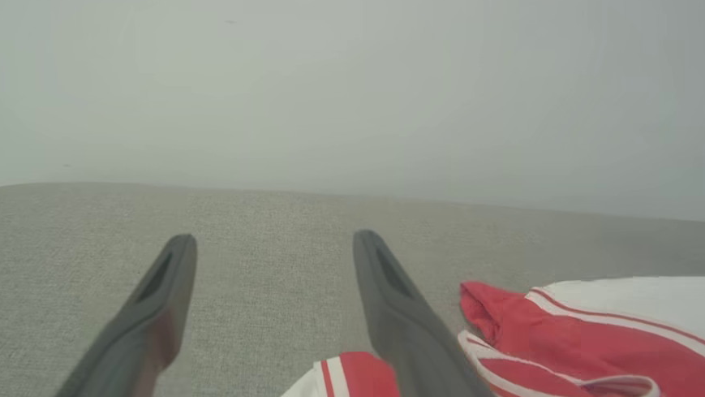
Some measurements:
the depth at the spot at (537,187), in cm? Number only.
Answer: 69.0
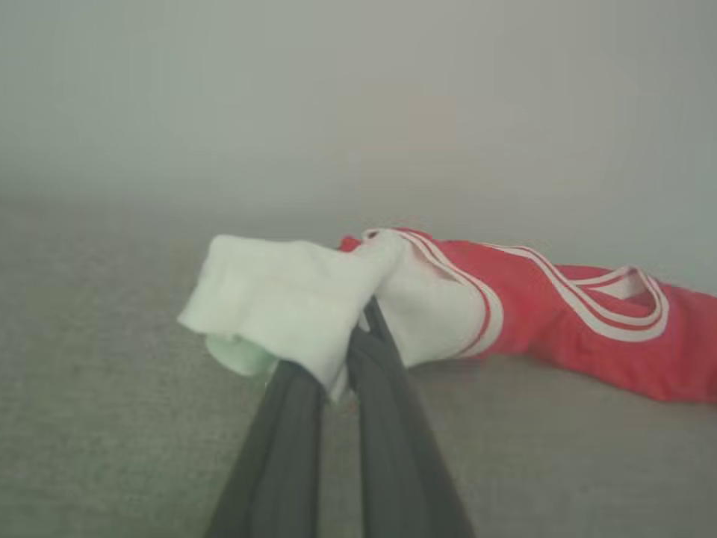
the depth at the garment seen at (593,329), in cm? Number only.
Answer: 21.8
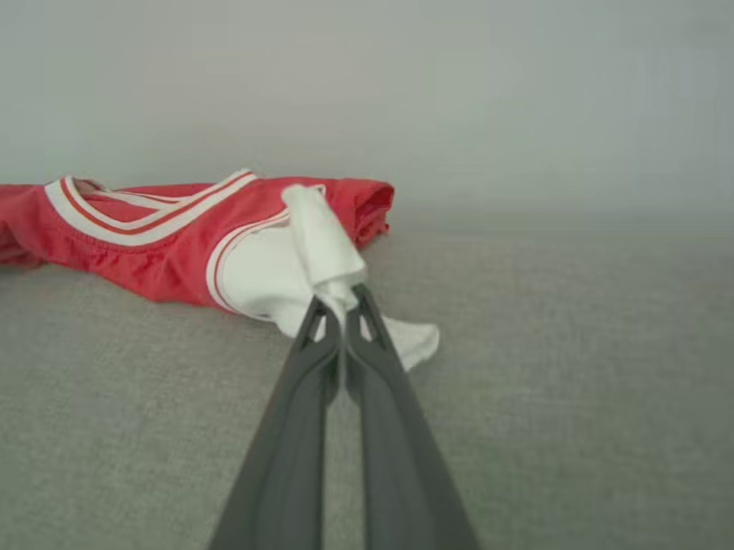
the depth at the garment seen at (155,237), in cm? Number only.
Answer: 21.3
